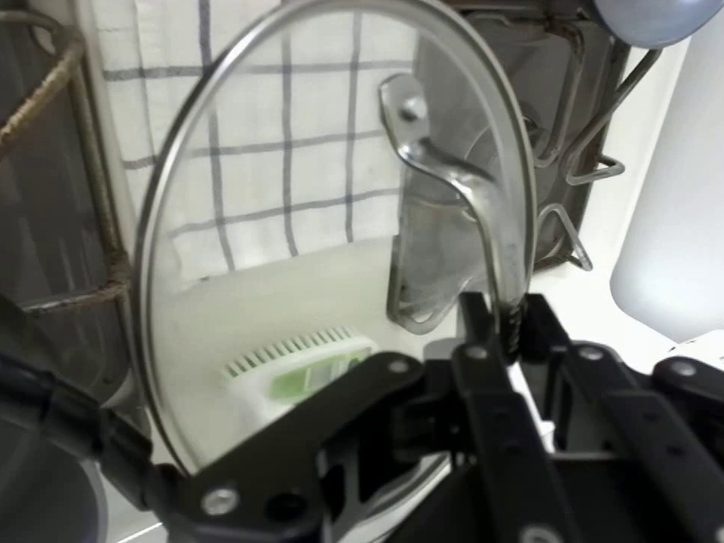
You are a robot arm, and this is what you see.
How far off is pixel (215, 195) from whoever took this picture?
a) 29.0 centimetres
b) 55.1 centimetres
a
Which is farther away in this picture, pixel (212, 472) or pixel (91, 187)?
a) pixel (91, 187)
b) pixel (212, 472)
a
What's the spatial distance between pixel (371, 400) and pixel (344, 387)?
0.7 centimetres.
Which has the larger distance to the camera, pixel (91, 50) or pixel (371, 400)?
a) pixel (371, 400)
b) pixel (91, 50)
b
